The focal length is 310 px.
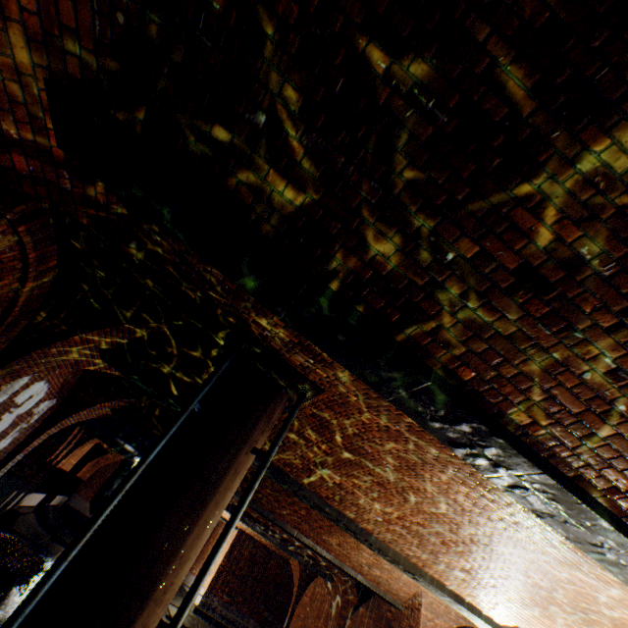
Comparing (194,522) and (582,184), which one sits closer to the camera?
(582,184)

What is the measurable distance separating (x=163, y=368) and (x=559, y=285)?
19.7ft

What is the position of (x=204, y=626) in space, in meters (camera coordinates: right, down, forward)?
(-5.35, 15.28, 15.35)

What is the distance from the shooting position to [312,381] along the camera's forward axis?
4129 millimetres

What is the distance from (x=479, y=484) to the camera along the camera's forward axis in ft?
12.3

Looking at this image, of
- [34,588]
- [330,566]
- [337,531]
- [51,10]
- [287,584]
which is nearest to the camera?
[51,10]

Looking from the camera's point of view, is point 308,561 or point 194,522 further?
point 308,561

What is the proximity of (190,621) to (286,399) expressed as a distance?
1815 cm

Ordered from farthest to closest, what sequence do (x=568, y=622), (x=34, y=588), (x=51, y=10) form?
(x=568, y=622)
(x=34, y=588)
(x=51, y=10)

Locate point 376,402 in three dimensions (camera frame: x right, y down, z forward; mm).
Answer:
(702, 1000, 3537)

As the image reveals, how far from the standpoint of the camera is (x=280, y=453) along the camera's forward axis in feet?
20.4

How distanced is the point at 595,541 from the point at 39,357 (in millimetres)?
8067

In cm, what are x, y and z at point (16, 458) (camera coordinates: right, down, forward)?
(-805, 391, 848)

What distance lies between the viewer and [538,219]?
180cm

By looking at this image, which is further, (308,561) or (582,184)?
(308,561)

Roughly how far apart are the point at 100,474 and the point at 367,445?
1102 inches

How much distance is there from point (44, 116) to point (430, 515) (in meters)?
7.22

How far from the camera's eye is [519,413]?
256 centimetres

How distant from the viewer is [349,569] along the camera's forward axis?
10805 mm

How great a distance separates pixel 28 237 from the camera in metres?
4.18

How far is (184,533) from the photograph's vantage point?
3.03 m

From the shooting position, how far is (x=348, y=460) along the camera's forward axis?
5.48 metres

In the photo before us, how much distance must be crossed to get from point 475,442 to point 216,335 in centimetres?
348
